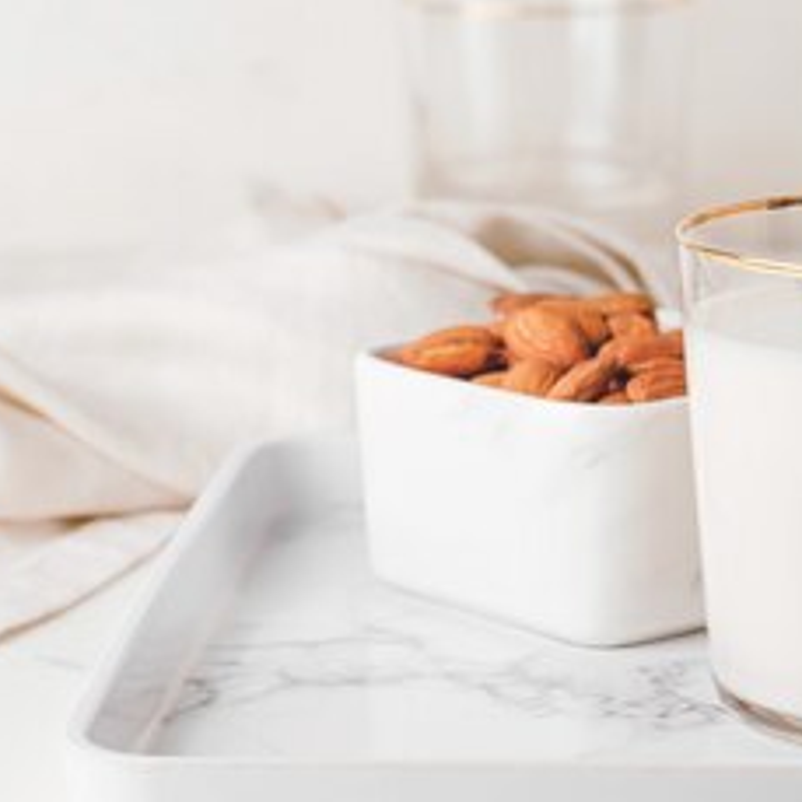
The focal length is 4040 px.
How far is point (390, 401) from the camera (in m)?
0.831
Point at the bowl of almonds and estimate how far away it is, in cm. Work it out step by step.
Location: (537, 467)
Endpoints: (397, 344), (702, 621)
Apparent size = sqrt((702 - 397)^2 + (621 - 344)^2) = 412 px
Actual size: about 8.3 cm
Distance from the camera = focal length * actual size / apparent size = 4040 * 8.3 / 412 = 81.4 cm
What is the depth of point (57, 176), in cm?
118.6
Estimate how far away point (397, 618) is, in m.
0.823
